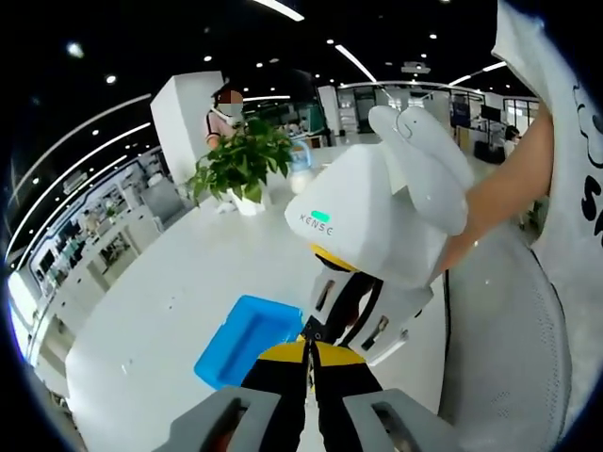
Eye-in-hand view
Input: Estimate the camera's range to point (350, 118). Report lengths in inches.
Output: 184.2
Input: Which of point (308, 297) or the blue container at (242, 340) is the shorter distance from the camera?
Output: blue container at (242, 340)
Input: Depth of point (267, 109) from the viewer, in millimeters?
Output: 4334
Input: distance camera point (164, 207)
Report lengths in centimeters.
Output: 175.3
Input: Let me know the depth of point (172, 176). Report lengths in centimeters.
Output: 257.9
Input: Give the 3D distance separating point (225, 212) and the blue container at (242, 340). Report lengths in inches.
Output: 25.3
